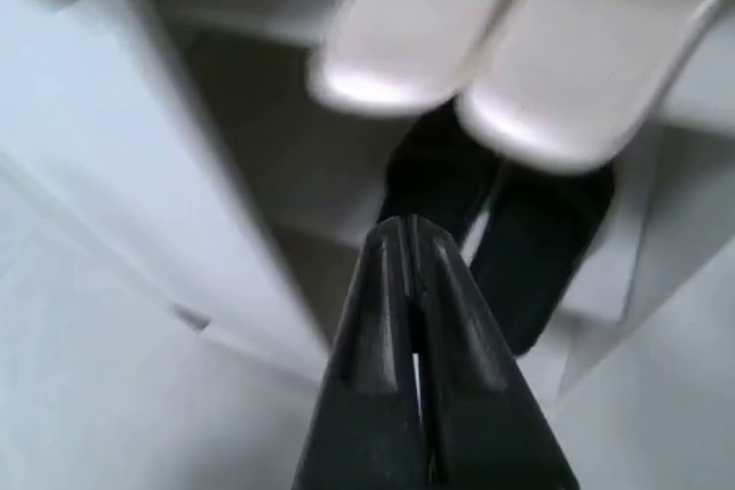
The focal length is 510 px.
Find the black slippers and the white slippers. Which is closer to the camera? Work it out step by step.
Black slippers: at (531, 251), depth: about 47.5 cm
White slippers: at (501, 60), depth: about 28.6 cm
Depths: 28.6 < 47.5
Closer: white slippers
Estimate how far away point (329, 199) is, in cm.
56.9
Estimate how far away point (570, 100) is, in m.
0.273
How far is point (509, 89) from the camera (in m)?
0.278
